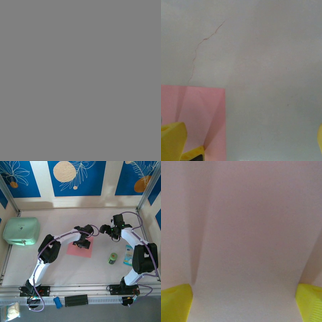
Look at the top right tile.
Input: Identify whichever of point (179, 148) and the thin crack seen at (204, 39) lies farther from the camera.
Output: thin crack seen at (204, 39)
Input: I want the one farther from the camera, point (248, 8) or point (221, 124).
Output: point (221, 124)
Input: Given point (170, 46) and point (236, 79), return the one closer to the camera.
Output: point (236, 79)
